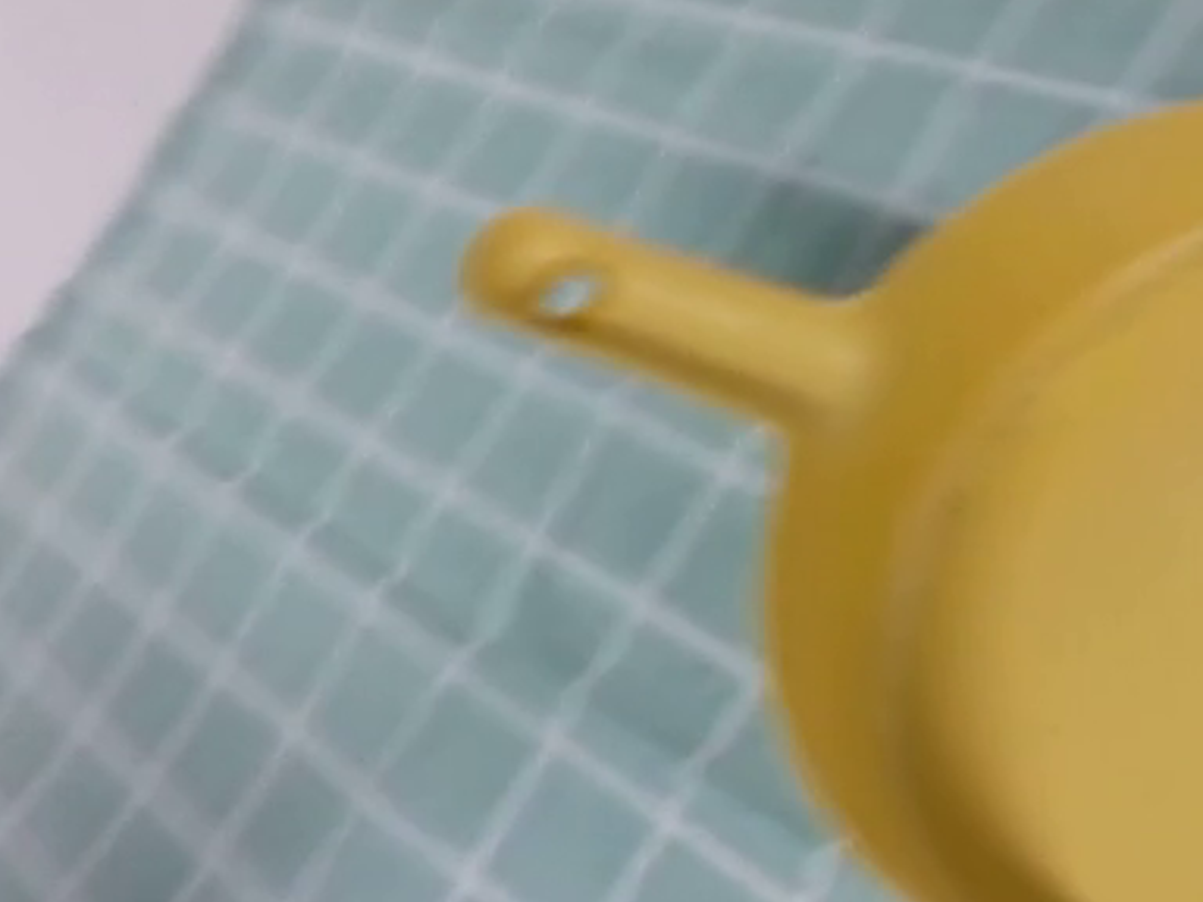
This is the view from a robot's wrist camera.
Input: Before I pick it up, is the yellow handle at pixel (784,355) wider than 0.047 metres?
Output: no
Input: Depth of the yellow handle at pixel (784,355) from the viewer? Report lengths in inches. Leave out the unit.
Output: 17.0
